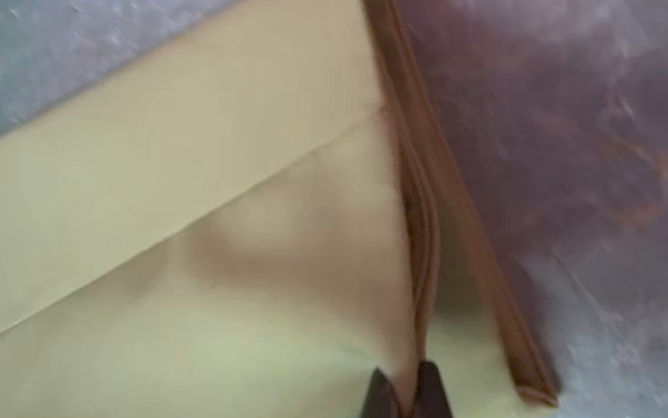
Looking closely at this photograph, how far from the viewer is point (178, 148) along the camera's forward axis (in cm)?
19.8

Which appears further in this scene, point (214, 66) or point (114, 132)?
point (114, 132)

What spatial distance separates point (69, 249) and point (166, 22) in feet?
0.34

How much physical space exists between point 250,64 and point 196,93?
0.03 meters

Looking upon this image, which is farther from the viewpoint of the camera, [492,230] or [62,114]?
[62,114]

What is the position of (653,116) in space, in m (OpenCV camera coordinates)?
(0.093, -0.025, 0.128)

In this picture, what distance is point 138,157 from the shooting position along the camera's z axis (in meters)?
0.21

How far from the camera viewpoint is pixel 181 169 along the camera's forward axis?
0.20 m

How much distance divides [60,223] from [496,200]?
193 millimetres

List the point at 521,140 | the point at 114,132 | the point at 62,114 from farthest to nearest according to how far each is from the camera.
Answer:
1. the point at 62,114
2. the point at 114,132
3. the point at 521,140

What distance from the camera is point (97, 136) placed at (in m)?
0.24

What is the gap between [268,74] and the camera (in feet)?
0.59

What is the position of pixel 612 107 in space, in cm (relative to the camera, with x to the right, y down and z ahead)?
(8.4, -2.8, 13.4)

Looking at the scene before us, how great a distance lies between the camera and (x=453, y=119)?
0.522ft

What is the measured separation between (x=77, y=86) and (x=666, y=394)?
0.919 ft

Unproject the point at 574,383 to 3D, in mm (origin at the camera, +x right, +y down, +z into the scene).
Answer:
(69, 46, 141)

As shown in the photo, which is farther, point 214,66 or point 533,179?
point 214,66

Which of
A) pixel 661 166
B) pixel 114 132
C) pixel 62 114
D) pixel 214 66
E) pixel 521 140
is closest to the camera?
pixel 661 166

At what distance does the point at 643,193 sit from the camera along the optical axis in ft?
0.43

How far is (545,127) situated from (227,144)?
0.11 metres

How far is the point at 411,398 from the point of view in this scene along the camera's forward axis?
0.288 feet

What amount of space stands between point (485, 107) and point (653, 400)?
0.09 m

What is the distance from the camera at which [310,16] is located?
174mm
